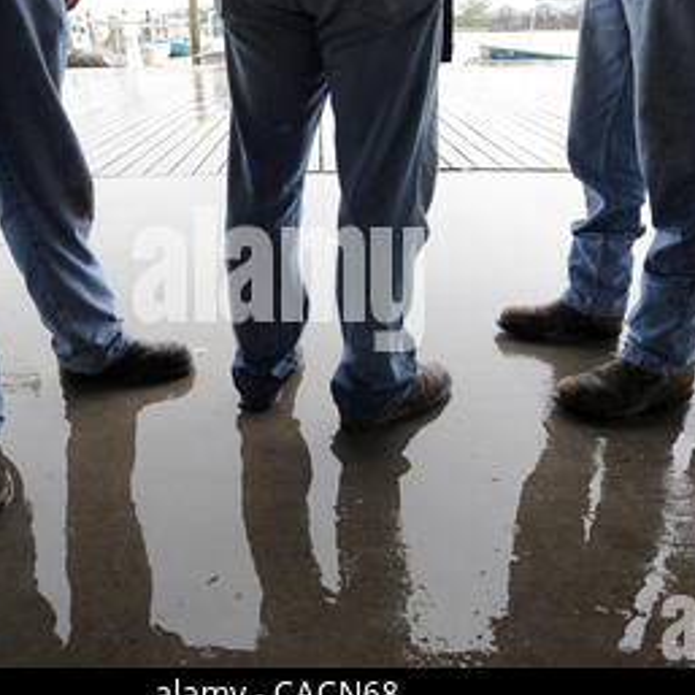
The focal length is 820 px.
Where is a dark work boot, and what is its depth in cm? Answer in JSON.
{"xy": [623, 390], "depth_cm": 158.1}
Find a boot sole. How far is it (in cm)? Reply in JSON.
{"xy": [623, 415], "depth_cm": 159.1}
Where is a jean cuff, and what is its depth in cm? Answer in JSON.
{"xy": [653, 361], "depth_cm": 159.2}
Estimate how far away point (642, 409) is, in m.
1.59
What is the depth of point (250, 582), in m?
1.23
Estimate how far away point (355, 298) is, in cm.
145.8
